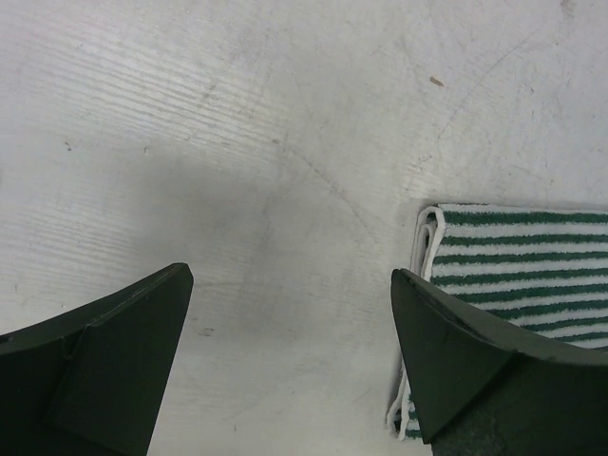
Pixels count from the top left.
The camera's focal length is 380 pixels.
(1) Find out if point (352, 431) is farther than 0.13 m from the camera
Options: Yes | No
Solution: Yes
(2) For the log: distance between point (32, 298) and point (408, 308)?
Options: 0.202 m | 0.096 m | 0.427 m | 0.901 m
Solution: 0.202 m
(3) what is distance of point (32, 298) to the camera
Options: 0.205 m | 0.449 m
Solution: 0.205 m
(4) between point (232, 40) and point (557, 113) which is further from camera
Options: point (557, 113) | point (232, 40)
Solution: point (557, 113)
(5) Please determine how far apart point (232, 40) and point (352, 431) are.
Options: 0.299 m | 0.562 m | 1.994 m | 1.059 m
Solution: 0.299 m
